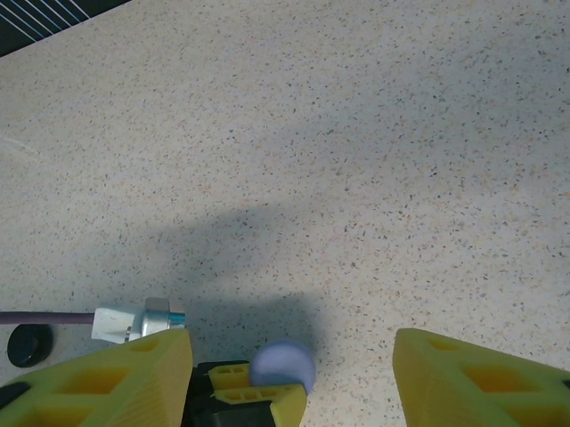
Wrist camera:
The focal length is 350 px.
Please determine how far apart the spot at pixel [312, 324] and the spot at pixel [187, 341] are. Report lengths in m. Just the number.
0.217
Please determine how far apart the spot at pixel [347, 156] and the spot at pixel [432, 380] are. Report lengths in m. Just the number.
0.269
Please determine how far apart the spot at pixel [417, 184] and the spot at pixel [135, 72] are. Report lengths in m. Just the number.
0.378
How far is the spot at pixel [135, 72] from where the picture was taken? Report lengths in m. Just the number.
0.449
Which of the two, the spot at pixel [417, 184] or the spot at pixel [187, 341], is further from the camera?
spot at pixel [417, 184]
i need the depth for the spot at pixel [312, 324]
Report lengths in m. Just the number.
0.295
